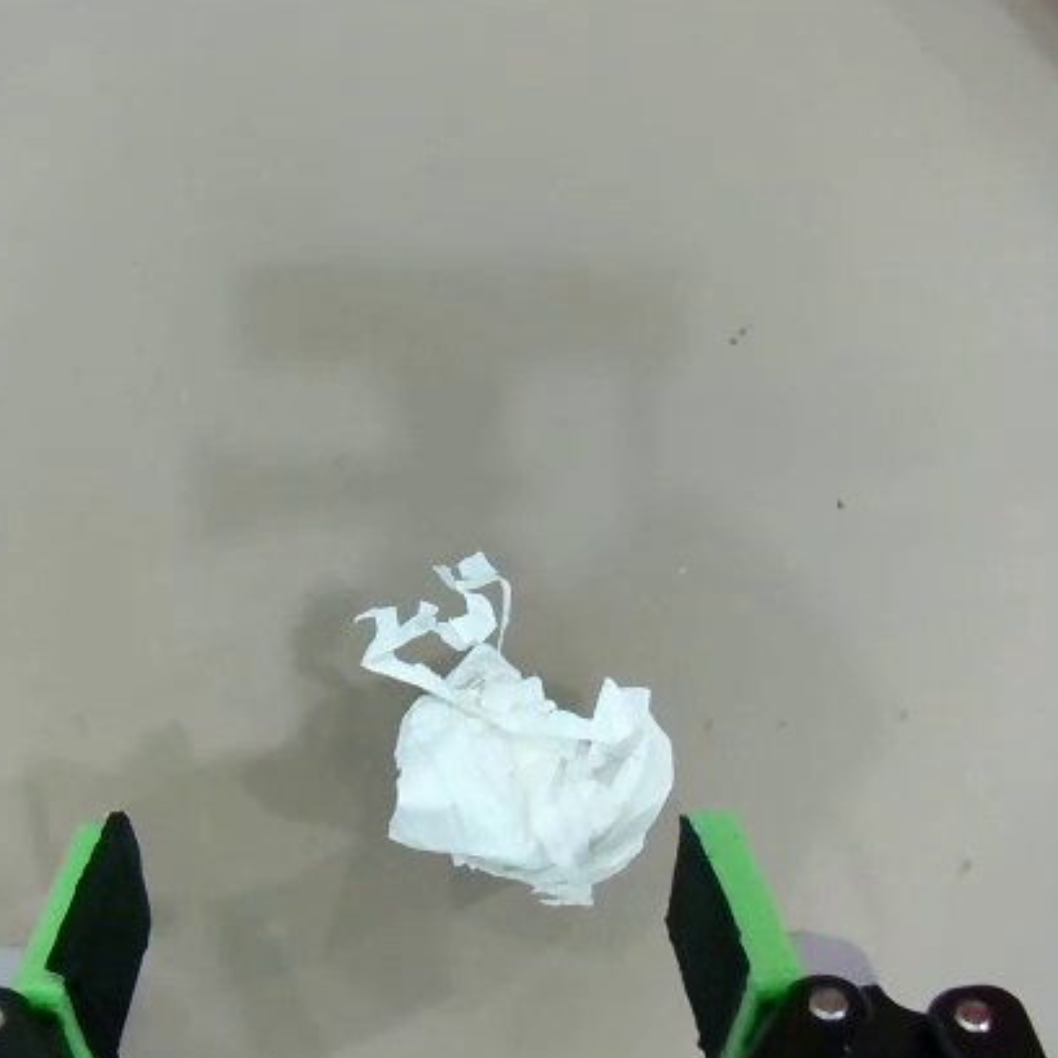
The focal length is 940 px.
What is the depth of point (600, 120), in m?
0.157
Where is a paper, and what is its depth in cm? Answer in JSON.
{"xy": [535, 792], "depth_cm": 14.2}
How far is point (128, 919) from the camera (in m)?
0.122
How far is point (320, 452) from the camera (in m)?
0.164
